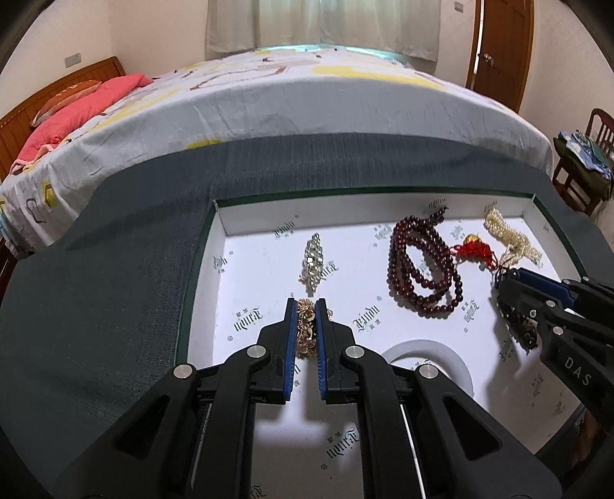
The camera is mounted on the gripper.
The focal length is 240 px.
The camera depth at the surface at (506, 288) is 12.4 cm.
In the comparison between the surface at (339, 162) and the surface at (407, 235), the closer to the camera is the surface at (407, 235).
The vector from the surface at (459, 243) to the surface at (117, 323) has a length of 27.9 cm.
